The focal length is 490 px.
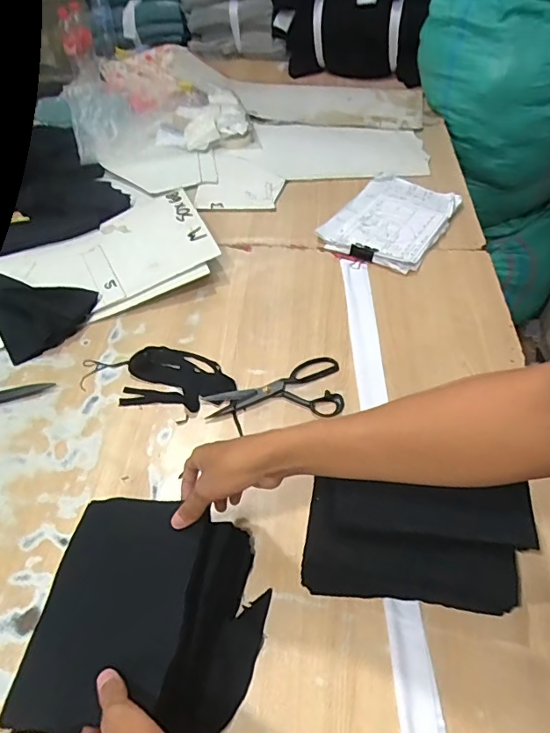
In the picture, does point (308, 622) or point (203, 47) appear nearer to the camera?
point (308, 622)

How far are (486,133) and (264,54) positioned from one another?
98.3 centimetres

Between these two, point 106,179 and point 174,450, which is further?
point 106,179

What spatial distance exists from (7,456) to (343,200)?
872 mm

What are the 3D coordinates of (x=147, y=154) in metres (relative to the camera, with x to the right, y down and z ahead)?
(-0.333, -0.552, 1.276)

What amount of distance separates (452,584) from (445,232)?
722 mm

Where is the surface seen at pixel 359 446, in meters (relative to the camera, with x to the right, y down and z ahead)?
(0.074, 0.071, 0.430)

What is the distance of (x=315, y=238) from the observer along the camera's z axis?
102.3cm

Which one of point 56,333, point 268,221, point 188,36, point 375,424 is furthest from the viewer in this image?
point 188,36

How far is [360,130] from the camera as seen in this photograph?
1378 mm

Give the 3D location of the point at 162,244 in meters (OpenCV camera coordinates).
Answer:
(-0.221, -0.240, 0.968)

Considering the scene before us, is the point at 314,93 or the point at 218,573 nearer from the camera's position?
the point at 218,573

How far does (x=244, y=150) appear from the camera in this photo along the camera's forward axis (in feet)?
4.336

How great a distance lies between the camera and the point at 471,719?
0.494 m

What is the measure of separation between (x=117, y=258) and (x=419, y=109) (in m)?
1.023

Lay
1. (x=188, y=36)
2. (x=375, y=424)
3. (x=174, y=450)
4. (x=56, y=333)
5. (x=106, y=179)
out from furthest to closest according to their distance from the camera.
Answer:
(x=188, y=36)
(x=106, y=179)
(x=56, y=333)
(x=174, y=450)
(x=375, y=424)

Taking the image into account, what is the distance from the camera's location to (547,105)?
1.205 metres

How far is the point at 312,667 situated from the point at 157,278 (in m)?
0.680

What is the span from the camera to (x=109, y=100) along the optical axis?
1.313 m

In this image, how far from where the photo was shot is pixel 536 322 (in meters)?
1.941

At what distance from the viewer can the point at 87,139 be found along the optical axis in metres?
1.299

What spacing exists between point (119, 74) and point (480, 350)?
1.378 metres

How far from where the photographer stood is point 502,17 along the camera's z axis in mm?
1163
